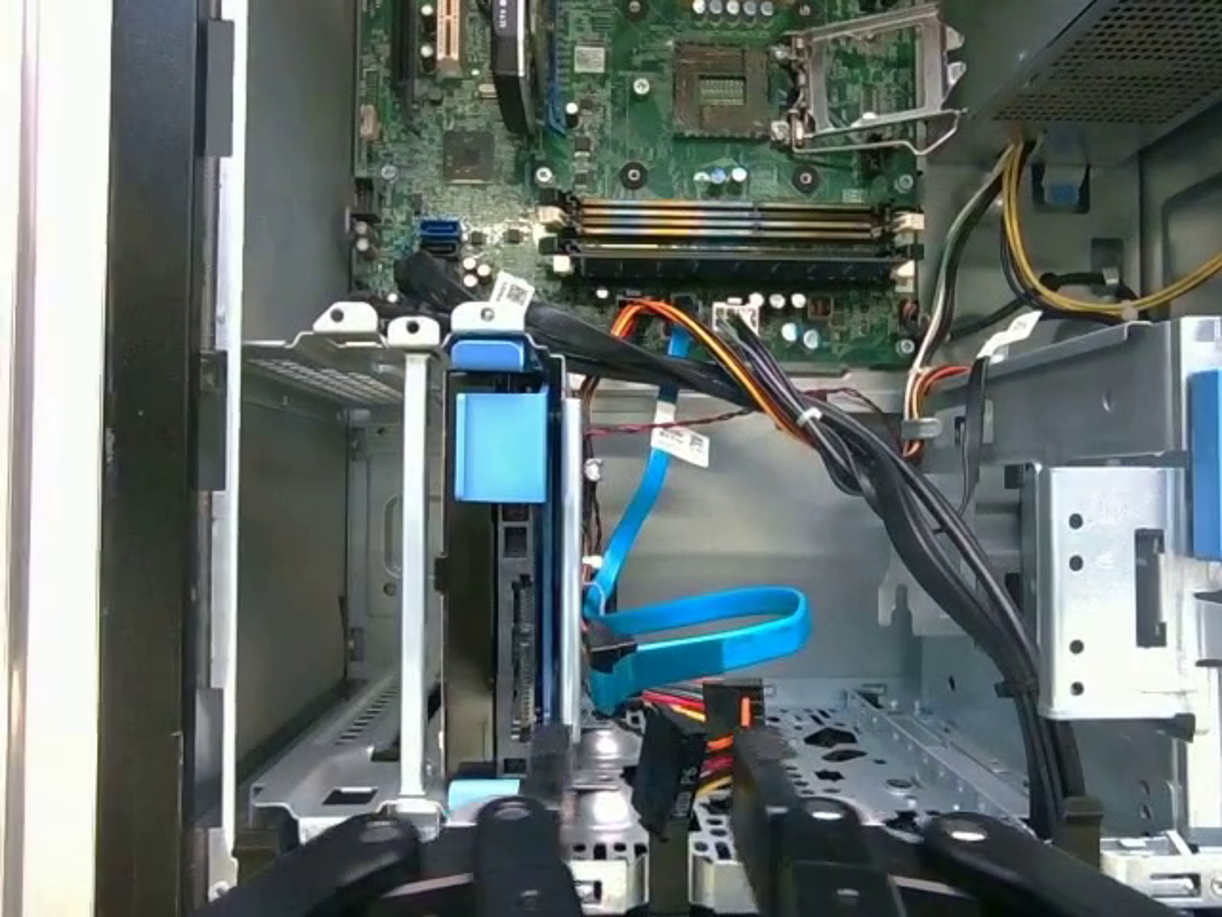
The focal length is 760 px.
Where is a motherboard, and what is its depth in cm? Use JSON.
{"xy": [600, 151], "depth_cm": 32.6}
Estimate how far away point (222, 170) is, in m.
0.17
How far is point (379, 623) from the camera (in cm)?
33.1
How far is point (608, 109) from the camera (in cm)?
32.7
